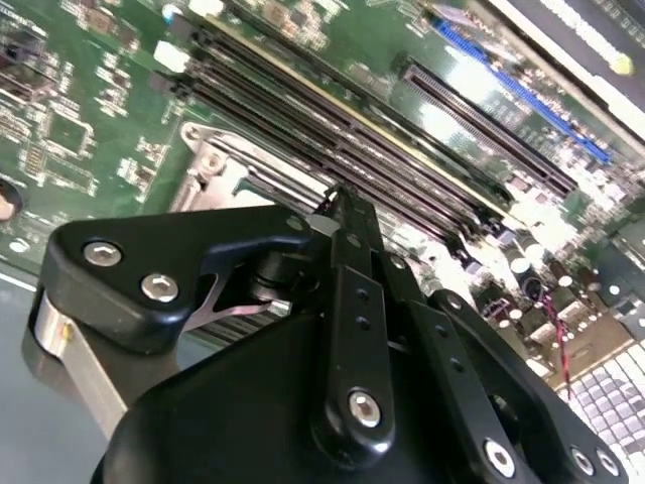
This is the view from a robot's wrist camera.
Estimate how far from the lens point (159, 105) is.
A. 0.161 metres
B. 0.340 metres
A
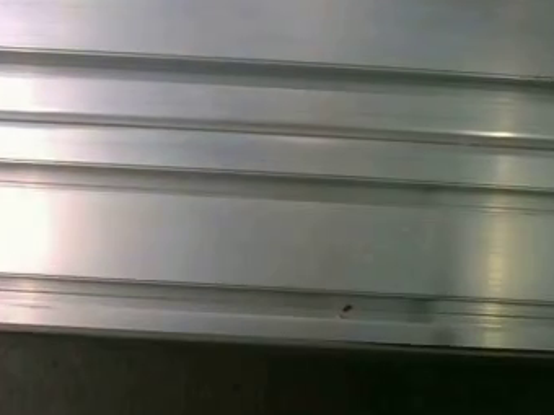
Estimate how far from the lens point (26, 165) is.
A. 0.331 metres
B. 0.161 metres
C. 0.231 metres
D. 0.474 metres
C
